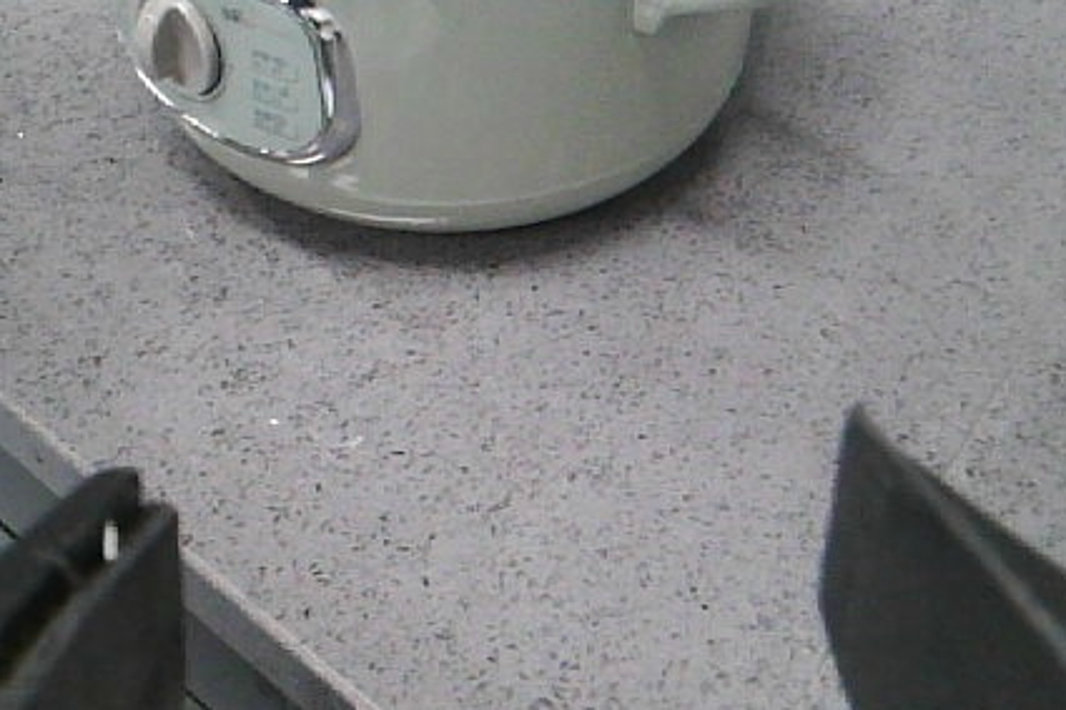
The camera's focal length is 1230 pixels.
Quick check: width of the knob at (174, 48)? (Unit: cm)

3.7 cm, roughly.

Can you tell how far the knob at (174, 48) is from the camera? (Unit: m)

Close to 0.405 m.

